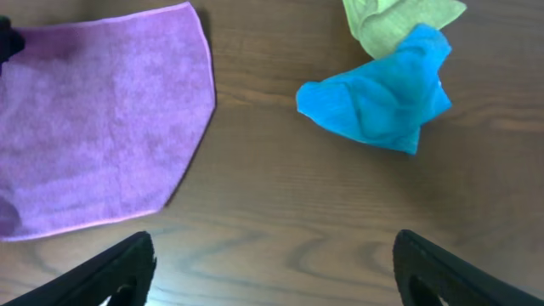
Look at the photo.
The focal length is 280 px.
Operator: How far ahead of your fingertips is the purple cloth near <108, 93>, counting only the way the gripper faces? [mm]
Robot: 322
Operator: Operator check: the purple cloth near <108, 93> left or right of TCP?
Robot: left
